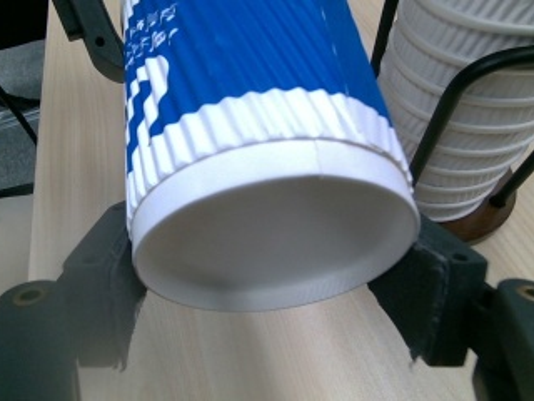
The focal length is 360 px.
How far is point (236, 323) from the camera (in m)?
0.213
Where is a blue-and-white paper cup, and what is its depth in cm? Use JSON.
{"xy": [274, 219], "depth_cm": 6.8}
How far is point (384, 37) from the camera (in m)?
0.190
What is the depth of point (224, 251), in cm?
7.5
